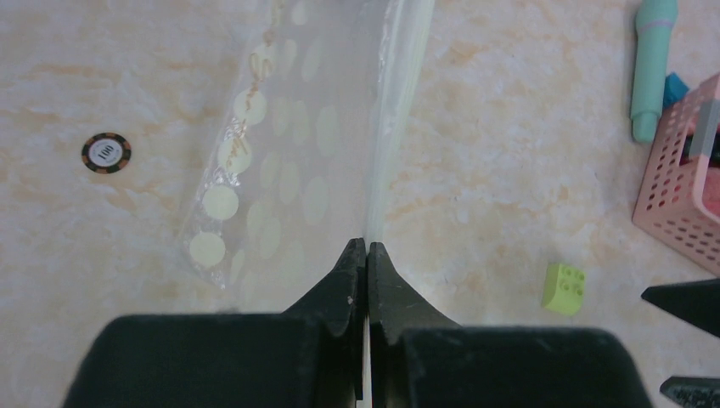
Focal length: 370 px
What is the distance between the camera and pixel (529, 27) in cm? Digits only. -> 48.6
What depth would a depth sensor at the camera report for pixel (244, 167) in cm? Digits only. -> 35.8
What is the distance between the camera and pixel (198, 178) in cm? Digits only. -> 34.6
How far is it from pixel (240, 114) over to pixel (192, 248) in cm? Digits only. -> 14.1
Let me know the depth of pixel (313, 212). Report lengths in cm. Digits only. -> 34.7
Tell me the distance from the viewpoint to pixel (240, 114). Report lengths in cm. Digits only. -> 37.1
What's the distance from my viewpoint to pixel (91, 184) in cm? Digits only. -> 32.5
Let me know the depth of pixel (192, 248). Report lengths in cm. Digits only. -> 32.9
